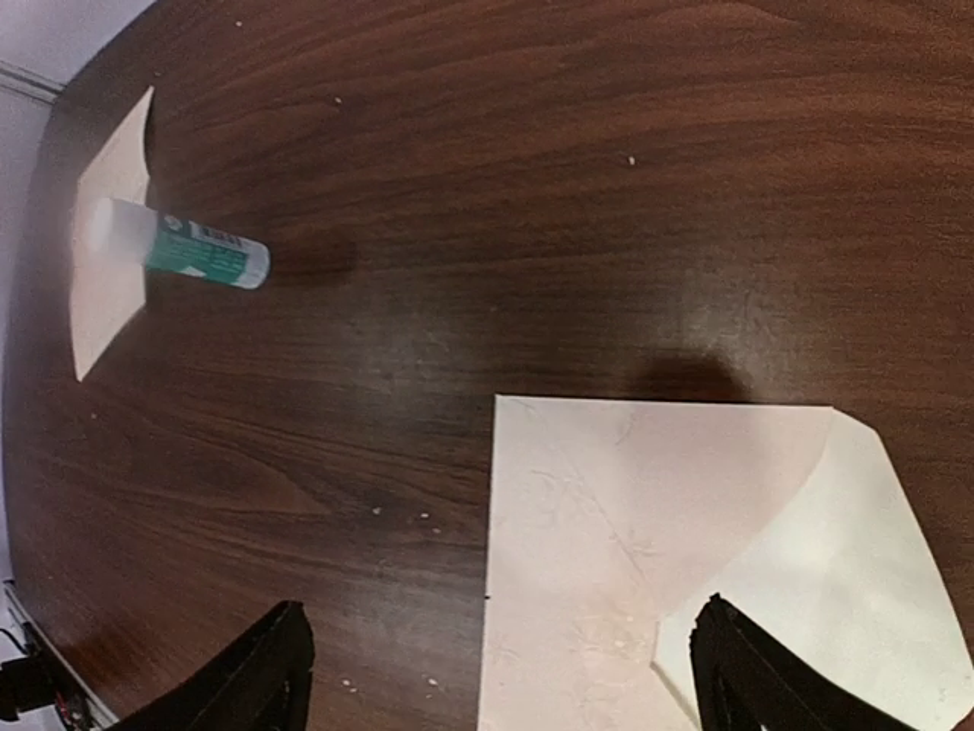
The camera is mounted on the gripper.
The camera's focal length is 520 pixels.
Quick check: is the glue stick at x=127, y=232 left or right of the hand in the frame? left
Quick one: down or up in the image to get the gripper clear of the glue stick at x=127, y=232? down
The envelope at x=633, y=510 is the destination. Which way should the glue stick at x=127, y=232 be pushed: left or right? right
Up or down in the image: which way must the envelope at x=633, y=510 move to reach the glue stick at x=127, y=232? up
